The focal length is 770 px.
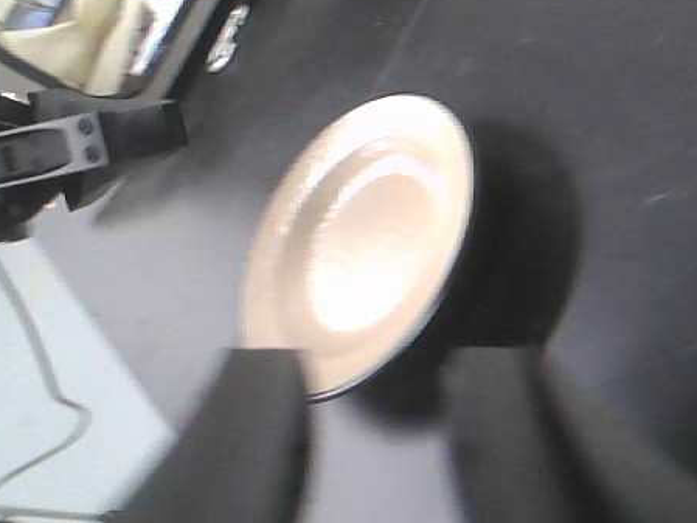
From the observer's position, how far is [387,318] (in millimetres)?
459

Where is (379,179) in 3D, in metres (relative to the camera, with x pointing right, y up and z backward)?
(0.021, 0.056, -0.520)

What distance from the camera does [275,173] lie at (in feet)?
2.31

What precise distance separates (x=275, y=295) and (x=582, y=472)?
46.7 cm

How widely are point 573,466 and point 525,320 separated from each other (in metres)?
0.35

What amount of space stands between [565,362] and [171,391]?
1.250ft

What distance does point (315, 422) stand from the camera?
500mm

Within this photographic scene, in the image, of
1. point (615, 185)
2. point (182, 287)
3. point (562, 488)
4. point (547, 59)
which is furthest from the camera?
point (182, 287)

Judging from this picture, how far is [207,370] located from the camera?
64.6 centimetres

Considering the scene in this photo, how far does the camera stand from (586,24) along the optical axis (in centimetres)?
49.8

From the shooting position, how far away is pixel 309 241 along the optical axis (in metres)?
0.55

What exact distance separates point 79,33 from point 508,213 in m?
0.69

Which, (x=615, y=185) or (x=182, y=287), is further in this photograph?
(x=182, y=287)

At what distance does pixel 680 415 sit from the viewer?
0.35 metres

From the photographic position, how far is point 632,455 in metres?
0.09

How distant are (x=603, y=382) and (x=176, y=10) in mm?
695

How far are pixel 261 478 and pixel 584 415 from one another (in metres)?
0.04

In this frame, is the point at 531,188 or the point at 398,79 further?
the point at 398,79

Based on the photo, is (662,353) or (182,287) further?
(182,287)

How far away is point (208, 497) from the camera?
82 mm

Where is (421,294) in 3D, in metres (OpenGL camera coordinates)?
(0.041, -0.018, -0.435)

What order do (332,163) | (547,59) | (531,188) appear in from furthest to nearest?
(332,163) > (547,59) > (531,188)

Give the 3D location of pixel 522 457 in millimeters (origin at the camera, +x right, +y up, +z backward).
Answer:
(20, -23, -91)
